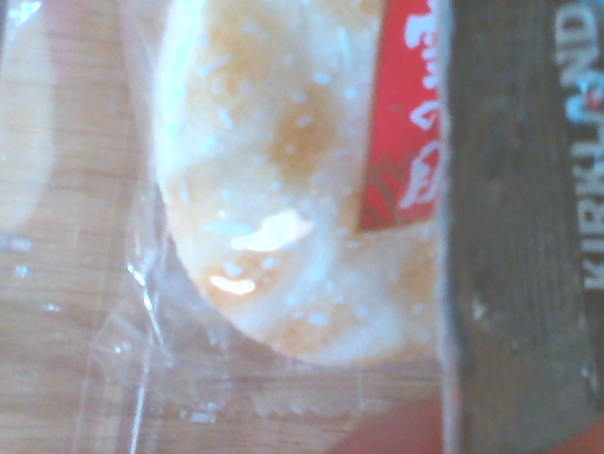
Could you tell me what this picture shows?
A blurry close-up shows a pale, browned cracker in a clear wrapper with a red label, lying on a wood-grain surface beside a dark package marked KIRKLAND.
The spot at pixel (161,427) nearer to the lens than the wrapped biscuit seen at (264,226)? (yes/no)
No
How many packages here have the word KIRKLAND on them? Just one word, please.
One
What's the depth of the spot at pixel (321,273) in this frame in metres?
It's 0.133 metres away.
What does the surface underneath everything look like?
Light brown wood grain
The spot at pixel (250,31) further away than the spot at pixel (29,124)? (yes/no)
No
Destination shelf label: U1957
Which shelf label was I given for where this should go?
The shelf label is U1957.
